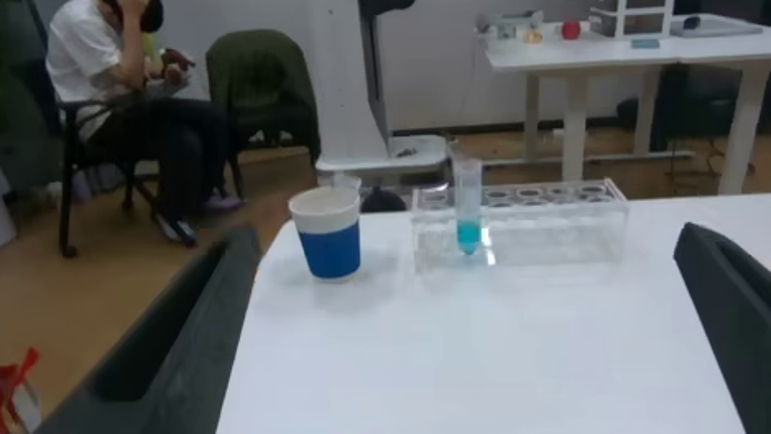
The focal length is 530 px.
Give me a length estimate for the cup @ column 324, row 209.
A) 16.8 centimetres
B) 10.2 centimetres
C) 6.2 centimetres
B
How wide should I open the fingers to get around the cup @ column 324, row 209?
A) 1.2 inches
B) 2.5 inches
B
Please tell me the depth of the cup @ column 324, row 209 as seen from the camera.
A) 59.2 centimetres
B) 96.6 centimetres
A
